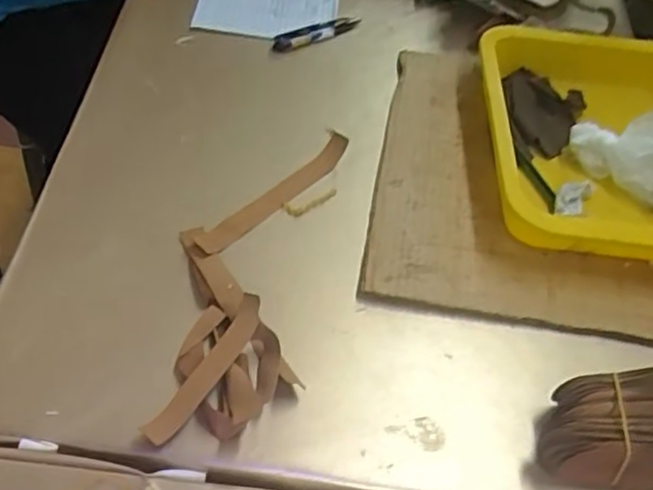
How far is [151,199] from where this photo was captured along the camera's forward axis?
510 millimetres

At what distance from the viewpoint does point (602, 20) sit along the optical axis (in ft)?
2.238

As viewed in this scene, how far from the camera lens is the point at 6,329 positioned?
1.326 feet

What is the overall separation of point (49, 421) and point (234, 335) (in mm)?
128

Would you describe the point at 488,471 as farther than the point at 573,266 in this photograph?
No

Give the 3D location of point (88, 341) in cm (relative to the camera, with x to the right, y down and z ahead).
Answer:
(-15.7, 6.4, 41.2)

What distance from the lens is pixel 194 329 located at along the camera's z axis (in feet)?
1.413

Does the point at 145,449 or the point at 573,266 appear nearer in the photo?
the point at 145,449

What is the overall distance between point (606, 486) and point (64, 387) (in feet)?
1.105

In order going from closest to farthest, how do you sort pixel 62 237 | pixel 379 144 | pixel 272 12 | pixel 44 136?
pixel 62 237, pixel 379 144, pixel 272 12, pixel 44 136

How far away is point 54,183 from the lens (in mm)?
498

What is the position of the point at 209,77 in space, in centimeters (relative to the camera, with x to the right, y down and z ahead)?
(-10.6, -14.5, 60.3)

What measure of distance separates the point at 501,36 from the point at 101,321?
1.329 ft

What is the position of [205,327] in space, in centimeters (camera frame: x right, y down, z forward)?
(-8.2, 5.6, 43.0)

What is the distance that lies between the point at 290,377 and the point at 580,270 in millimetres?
241

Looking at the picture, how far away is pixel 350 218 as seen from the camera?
512 millimetres

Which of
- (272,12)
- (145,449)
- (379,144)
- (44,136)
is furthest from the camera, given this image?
(44,136)

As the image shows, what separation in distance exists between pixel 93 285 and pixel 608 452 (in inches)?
13.54

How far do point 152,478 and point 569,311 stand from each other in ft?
1.024

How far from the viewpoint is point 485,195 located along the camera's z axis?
1.750ft

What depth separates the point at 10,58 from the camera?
74.5cm

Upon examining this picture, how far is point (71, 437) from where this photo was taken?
14.60 inches

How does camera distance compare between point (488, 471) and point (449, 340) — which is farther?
point (449, 340)
